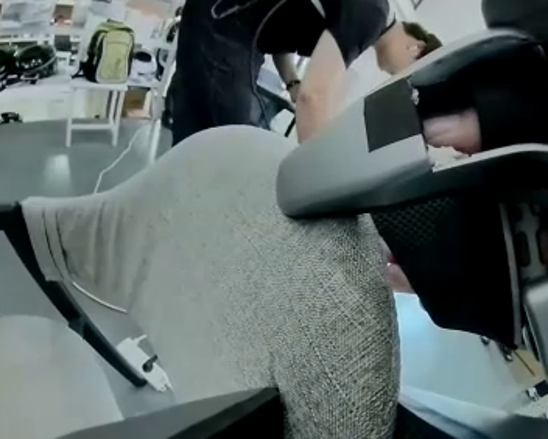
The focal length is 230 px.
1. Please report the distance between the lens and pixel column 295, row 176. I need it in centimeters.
12.0 centimeters.
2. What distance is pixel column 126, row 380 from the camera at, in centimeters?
59.6 centimeters.
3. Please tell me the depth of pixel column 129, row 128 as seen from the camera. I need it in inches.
81.5 inches.
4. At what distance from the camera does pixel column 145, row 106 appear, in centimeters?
251.9 centimeters.
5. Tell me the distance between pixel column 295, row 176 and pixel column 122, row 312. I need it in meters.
0.942 meters.
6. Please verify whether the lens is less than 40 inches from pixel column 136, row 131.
No.
